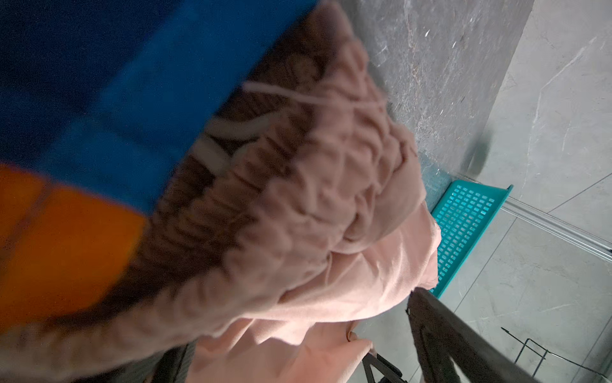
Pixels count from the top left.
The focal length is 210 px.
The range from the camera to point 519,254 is 26 inches.
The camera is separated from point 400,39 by 5 inches.
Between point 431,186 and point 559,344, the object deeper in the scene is point 559,344.
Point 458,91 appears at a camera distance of 9 inches.
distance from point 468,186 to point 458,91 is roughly 15 inches
